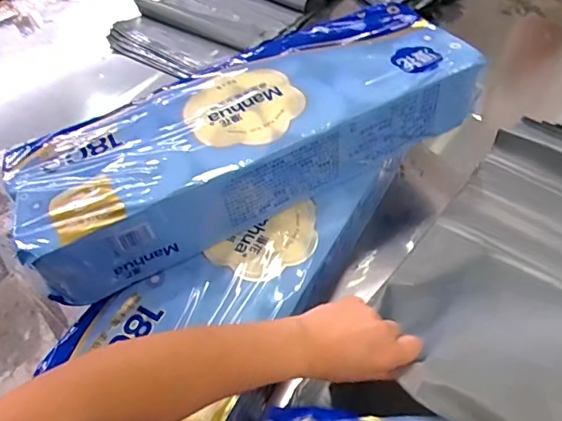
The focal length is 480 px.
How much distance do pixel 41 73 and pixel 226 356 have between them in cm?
90.0

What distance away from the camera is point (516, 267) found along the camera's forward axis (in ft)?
2.036

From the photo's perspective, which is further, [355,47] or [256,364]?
[355,47]

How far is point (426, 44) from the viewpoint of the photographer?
63.5 cm

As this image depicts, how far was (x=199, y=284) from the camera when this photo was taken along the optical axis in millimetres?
545

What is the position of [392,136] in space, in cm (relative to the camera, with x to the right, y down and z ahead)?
(14.3, -9.5, 61.4)

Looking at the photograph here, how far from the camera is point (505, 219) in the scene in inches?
28.31

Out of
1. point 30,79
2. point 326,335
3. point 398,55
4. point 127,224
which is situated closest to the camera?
point 326,335

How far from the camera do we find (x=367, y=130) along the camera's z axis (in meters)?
0.581

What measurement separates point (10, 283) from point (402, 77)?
59.0 cm

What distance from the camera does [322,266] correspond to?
0.574m

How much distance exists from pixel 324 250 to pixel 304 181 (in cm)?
8.7

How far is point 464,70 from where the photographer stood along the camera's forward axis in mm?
607

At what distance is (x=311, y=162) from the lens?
56.9 cm

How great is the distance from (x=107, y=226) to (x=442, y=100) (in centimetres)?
44.1

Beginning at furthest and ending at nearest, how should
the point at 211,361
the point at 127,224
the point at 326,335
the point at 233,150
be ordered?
the point at 233,150 > the point at 127,224 > the point at 326,335 > the point at 211,361

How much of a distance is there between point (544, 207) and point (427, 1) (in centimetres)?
57.3

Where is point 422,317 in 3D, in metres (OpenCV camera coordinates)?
(0.157, 0.119, 0.544)

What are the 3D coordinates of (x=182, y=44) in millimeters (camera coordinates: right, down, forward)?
(-213, -362, 1023)

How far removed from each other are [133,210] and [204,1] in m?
0.834

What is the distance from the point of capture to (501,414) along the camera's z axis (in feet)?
1.475

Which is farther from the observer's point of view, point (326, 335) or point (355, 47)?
point (355, 47)

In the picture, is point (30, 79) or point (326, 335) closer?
point (326, 335)
